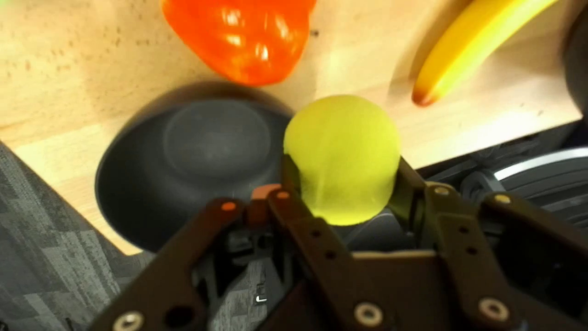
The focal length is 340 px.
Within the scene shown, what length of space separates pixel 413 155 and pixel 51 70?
1.061 feet

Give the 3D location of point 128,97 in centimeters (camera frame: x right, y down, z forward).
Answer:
(-12.9, -5.4, 26.1)

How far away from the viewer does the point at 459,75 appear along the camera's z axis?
10.09 inches

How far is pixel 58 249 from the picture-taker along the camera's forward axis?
141.6 centimetres

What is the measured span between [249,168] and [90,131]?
0.13 metres

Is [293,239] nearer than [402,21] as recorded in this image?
Yes

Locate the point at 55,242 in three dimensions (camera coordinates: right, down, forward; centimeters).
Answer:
(-98.5, 31.0, 139.1)

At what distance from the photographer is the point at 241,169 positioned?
1.038 feet

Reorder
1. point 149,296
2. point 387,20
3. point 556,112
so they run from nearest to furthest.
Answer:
point 149,296
point 387,20
point 556,112

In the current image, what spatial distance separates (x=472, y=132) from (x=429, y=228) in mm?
280

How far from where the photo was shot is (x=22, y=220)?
1.29m

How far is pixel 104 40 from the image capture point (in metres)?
0.23

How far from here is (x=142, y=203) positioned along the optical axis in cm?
28.7

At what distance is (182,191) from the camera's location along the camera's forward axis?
31.3 centimetres

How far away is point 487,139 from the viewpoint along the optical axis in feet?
1.16

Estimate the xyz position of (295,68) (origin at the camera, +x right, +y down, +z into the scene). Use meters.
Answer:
(0.000, -0.077, 0.263)

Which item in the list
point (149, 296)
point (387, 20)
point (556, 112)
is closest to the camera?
point (149, 296)

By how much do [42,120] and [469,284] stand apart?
30.7 cm

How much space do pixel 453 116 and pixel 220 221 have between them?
0.953 ft

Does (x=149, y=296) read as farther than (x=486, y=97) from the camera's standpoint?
No

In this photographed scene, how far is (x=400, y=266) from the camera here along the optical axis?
0.298ft

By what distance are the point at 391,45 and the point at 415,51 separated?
23 millimetres

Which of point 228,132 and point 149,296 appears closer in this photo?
point 149,296
